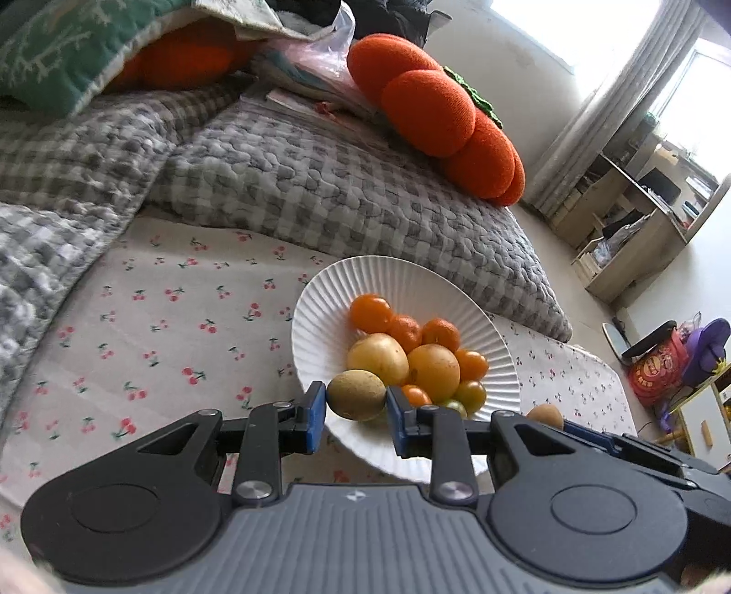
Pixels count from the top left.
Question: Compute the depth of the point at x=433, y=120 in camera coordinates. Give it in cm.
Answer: 36.6

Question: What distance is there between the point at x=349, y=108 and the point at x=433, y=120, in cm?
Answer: 16.6

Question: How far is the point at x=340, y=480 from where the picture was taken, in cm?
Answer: 21.9

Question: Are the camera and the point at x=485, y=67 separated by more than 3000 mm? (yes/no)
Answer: no

